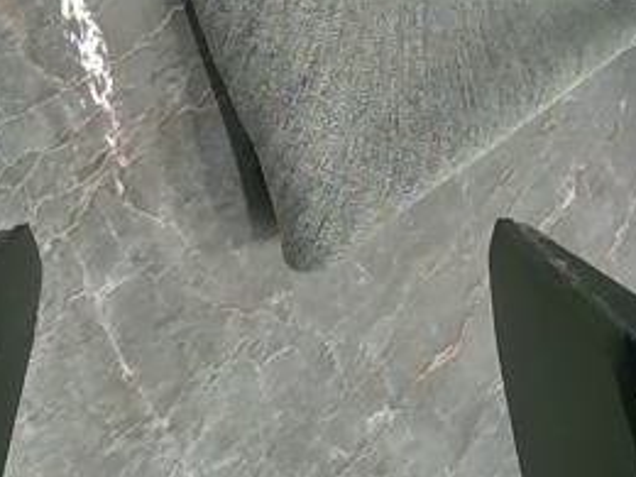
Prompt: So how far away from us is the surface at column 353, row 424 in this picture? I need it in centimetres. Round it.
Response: It's 28 cm away.

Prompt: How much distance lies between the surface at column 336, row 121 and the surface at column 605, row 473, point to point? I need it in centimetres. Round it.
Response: Roughly 15 cm in a straight line.

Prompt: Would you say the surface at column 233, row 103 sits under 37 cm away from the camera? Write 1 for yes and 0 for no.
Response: 1

